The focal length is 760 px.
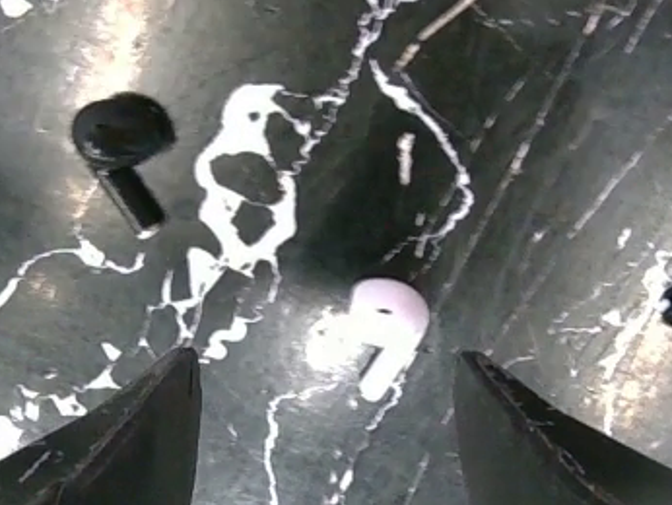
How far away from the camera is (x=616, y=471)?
3.39 inches

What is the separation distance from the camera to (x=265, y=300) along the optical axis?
7.15 inches

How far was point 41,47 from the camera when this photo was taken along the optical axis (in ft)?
0.547

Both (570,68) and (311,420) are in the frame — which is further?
(311,420)

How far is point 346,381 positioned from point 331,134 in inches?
2.39

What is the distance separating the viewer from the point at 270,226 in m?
0.176

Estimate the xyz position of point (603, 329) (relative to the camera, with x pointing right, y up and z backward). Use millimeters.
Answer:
(62, -18, -178)

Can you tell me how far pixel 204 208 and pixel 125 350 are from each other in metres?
0.043

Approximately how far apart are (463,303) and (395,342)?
0.063 feet

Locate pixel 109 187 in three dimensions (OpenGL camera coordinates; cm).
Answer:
(-5.1, 1.5, -17.1)

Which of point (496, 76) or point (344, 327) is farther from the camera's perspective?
point (344, 327)

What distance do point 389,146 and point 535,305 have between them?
0.166 ft

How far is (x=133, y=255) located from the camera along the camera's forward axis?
0.593 ft

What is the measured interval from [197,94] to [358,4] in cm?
4.0

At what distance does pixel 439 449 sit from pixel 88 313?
0.094 meters

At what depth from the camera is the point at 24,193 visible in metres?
0.178

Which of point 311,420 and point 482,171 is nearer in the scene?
point 482,171

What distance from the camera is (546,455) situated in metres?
0.091

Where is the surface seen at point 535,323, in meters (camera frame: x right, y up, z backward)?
(0.047, -0.017, -0.178)

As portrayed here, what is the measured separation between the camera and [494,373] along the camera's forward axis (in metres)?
0.127

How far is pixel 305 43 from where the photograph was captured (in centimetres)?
16.2
